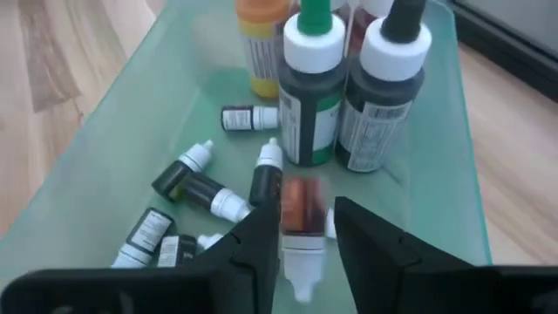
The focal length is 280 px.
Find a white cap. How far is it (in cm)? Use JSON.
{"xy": [312, 51], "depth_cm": 12.0}
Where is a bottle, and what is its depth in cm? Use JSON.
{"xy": [386, 73], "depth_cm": 12.2}
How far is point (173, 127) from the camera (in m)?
0.213
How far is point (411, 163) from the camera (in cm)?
18.8
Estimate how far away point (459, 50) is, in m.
0.254
